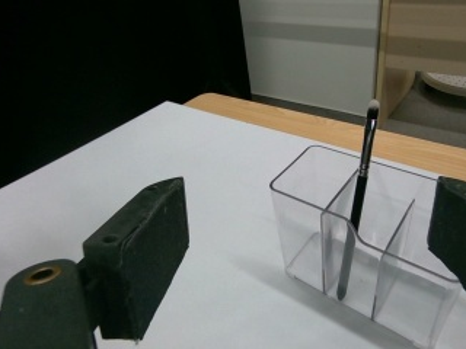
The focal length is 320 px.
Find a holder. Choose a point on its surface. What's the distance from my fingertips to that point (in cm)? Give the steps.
Where the fingertips would meet: pixel (305, 192), depth ≈ 11.2 cm
Holder: pixel (404, 287), depth ≈ 19.1 cm
Forward = object depth - fingertip depth = 19.1 - 11.2 = 7.9 cm
Right of the fingertips ≈ 6.6 cm
Down from the fingertips ≈ 6.2 cm
Distance = √(forward² + right² + down²) = √(7.9² + 6.6² + 6.2²) = 12.0 cm
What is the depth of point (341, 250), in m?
0.21
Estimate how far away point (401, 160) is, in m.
0.42
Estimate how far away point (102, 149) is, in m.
0.49
